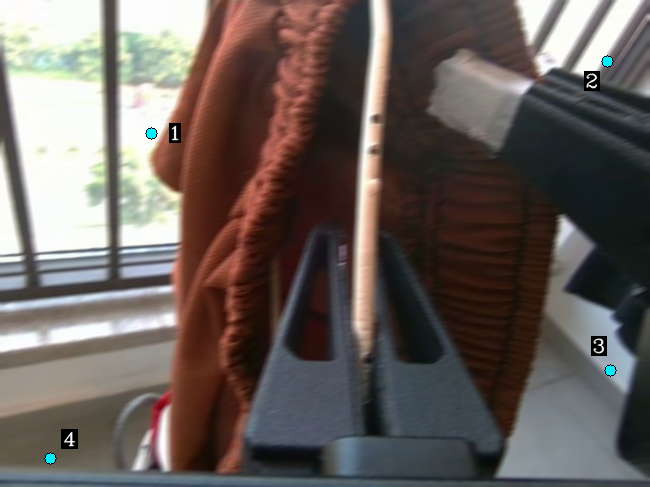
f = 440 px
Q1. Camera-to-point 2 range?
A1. From the look of it, point 2 is 105.9 cm from the camera.

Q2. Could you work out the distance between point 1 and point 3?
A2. The distance separating point 1 and point 3 is roughly 146.9 cm.

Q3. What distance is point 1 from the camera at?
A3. The range from the camera to point 1 is 67.0 cm.

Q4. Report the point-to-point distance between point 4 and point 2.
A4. The estimated distance from point 2 to point 4 is 149.8 cm.

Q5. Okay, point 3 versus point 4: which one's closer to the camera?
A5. For point 3 versus point 4, closer to the camera is point 4.

